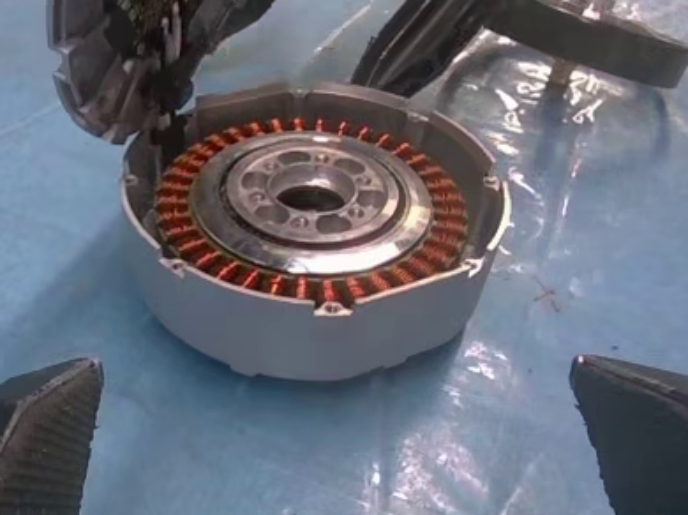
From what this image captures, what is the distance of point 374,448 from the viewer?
0.153 m

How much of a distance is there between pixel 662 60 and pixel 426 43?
9.5 cm

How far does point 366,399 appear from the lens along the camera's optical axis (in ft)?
0.536

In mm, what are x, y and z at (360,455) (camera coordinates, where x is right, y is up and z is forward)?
(4, -43, 151)

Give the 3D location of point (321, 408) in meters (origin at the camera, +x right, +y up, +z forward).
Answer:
(-0.005, -0.035, 0.159)

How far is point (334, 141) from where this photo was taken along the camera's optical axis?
192 millimetres

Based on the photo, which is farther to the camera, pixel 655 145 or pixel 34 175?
pixel 655 145

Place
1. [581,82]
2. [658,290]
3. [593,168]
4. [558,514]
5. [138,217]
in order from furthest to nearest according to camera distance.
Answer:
[581,82] > [593,168] > [658,290] > [138,217] > [558,514]

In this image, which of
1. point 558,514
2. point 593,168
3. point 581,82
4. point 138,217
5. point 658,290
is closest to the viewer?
point 558,514

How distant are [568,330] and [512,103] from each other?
0.401 ft

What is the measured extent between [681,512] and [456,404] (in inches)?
3.61

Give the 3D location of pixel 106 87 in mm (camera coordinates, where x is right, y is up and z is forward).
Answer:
(-51, 37, 150)

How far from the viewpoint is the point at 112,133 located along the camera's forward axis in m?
0.157

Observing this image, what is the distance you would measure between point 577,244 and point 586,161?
50 mm

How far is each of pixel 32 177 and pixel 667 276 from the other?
0.193 m

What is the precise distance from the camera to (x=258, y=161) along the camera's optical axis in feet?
0.593

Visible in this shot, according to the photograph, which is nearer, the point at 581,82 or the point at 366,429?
the point at 366,429

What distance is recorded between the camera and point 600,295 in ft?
0.671

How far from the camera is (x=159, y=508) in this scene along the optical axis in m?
0.134

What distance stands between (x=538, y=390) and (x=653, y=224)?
0.289 feet

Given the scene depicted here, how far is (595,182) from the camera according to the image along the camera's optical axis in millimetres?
249

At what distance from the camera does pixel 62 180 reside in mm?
212
